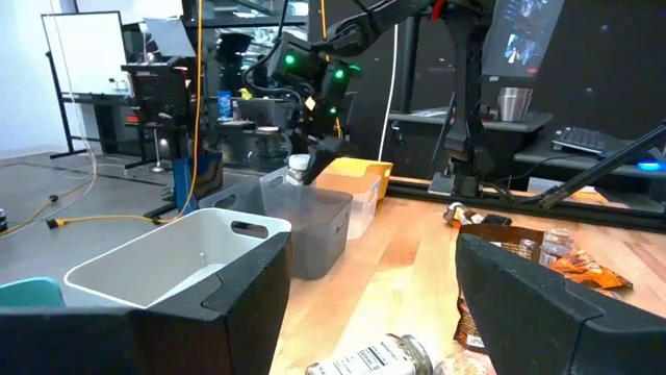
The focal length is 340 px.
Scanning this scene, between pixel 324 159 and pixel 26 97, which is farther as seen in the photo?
pixel 26 97

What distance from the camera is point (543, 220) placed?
0.652 metres

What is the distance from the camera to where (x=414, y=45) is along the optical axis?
1.096m

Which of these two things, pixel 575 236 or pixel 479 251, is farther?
pixel 575 236

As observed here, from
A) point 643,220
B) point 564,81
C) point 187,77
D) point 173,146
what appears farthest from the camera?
point 173,146

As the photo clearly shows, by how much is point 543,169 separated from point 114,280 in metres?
0.999

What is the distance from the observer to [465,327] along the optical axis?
0.344m

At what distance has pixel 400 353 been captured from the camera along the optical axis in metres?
0.266

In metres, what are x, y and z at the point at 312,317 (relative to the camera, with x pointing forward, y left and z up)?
(0.370, 0.026, -0.138)

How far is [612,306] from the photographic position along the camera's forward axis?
6.1 centimetres

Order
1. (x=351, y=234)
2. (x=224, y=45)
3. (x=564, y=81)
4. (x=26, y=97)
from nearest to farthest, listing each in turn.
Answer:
1. (x=351, y=234)
2. (x=564, y=81)
3. (x=224, y=45)
4. (x=26, y=97)

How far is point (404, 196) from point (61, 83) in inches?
176.92

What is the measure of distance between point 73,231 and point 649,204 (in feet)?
10.218

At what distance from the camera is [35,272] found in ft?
6.247

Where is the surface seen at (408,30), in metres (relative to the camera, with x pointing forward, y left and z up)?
(1.077, -0.232, 0.515)

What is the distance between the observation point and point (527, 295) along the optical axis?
71 millimetres

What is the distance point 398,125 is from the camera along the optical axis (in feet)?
3.900

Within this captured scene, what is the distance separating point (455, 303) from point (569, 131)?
0.983 metres

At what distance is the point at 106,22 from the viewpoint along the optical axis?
10.706 ft

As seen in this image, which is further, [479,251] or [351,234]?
[351,234]

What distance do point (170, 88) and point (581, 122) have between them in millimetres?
2326

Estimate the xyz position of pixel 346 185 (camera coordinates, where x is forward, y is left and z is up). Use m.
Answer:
(0.669, -0.020, 0.010)

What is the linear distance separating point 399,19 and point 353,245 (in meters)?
0.388
